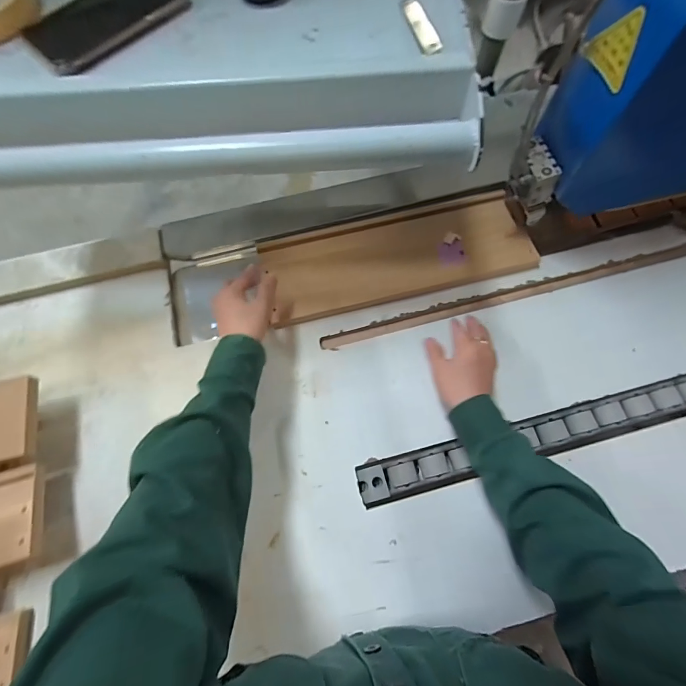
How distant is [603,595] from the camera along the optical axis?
0.313 meters

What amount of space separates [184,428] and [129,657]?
16.7cm

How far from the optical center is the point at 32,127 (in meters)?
0.362

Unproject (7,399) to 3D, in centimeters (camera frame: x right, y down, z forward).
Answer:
(-42.2, 7.0, 47.7)

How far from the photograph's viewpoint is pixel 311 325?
542mm

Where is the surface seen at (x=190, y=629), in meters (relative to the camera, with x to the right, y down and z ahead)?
(-0.095, 0.179, 0.237)

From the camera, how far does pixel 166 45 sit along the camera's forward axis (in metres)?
0.362

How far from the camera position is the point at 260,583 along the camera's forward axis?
1.420 feet

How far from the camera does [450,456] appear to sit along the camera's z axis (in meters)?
0.496

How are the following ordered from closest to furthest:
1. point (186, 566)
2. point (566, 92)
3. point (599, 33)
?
point (186, 566) → point (599, 33) → point (566, 92)

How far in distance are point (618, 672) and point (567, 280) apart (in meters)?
0.482

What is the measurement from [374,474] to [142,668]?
1.014 ft

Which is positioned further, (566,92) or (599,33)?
(566,92)

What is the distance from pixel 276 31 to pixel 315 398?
0.402 metres

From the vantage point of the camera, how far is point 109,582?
24.7cm

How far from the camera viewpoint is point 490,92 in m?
0.776

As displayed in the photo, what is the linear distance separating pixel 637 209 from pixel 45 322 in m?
0.915

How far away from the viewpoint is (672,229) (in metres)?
0.604

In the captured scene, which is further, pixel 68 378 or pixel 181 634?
pixel 68 378

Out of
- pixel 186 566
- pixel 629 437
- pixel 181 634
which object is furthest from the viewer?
pixel 629 437

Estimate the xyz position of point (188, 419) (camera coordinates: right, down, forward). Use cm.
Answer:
(-14.5, 7.1, 35.5)

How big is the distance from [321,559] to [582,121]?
1.912ft

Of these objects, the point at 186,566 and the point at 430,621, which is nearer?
the point at 186,566
